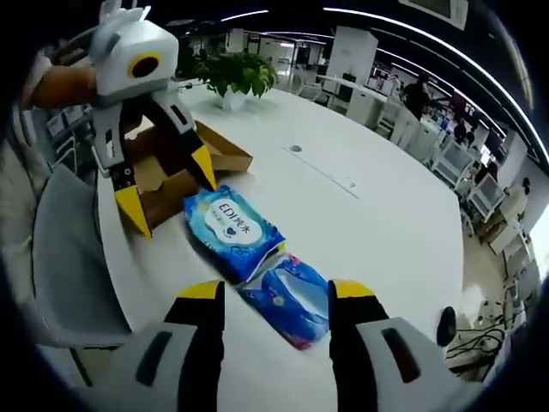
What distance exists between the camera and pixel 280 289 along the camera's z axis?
21.6 cm

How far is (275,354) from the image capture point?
19.5 centimetres

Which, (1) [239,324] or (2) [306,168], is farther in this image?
(2) [306,168]

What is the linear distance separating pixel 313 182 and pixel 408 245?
30.2 cm

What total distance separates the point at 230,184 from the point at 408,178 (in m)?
0.645

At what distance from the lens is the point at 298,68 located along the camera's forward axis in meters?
4.547

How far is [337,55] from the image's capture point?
150.16 inches

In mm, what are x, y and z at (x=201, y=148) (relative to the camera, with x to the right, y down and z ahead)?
(-75, -56, 167)

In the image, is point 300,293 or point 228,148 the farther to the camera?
point 228,148

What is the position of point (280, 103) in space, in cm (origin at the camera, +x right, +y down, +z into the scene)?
(3.0, -55.2, 89.9)

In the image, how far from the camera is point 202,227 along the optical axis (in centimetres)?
27.8

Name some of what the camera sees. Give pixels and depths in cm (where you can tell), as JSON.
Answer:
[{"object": "brown cardboard shoe box", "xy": [176, 167], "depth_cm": 38.6}, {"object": "grey chair", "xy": [60, 257]}, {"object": "darker blue tissue pack", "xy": [293, 298], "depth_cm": 20.4}, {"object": "potted plant", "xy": [236, 73], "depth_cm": 59.6}, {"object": "black mouse", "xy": [446, 324]}, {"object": "light blue wipes pack", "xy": [233, 225], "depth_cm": 29.1}]

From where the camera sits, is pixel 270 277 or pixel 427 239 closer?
pixel 270 277

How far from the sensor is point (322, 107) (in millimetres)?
957

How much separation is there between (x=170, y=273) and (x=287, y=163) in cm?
39.8

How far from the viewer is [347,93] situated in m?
3.886

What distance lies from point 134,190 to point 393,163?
2.628 feet

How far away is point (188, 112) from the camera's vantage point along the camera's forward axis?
15.6 centimetres
